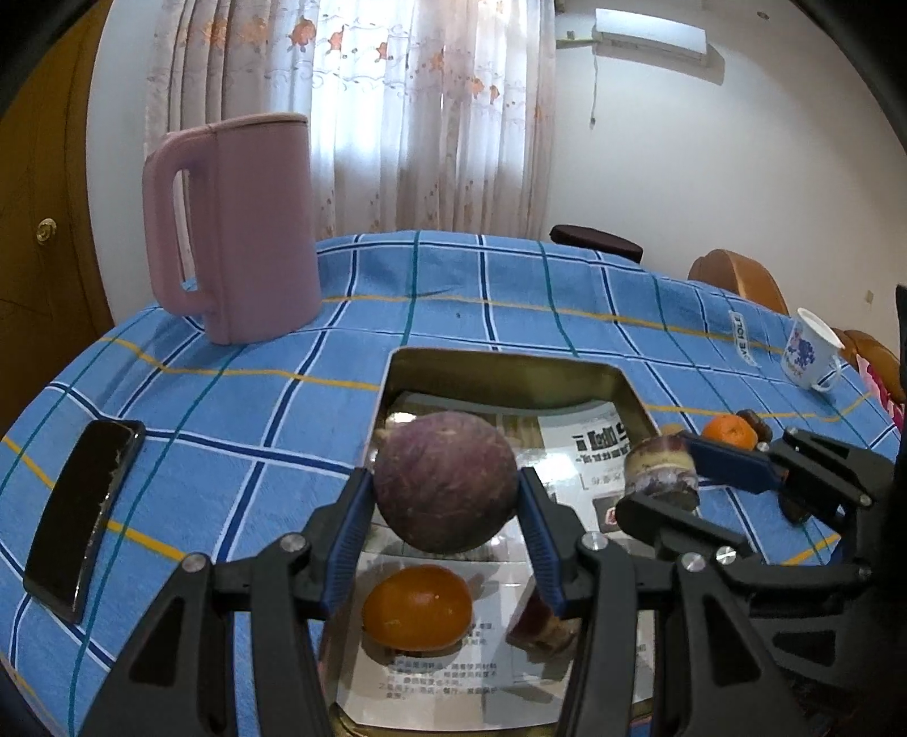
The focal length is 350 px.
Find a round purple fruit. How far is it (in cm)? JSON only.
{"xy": [445, 481], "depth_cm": 9.5}
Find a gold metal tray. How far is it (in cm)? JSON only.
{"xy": [499, 366], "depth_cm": 21.7}
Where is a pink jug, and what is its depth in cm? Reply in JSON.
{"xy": [238, 227], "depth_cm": 23.6}
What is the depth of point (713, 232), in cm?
168.5
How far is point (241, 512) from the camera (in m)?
0.151
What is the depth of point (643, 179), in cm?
180.2
